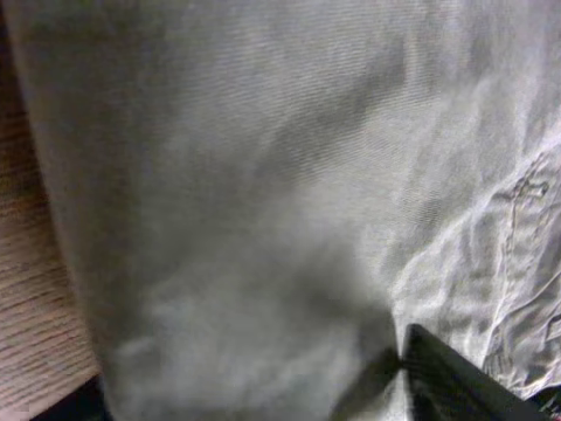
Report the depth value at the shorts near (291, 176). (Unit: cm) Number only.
6.3
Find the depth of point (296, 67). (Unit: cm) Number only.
5.6
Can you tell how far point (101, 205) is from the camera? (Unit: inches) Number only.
2.0
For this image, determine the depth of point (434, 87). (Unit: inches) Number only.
2.9
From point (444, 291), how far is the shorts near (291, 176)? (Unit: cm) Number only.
7.6
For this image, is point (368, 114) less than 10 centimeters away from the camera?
yes
